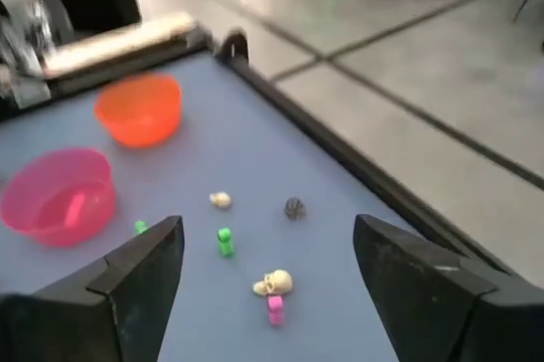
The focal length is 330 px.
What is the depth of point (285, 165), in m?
0.398
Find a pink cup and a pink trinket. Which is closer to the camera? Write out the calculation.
Pink cup: pixel (58, 196), depth ≈ 39.0 cm
Pink trinket: pixel (275, 301), depth ≈ 26.7 cm
Comparison: 26.7 < 39.0
Closer: pink trinket
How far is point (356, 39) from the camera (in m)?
2.194
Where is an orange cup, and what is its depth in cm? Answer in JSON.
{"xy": [139, 105], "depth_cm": 49.6}
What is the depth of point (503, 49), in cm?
196.8
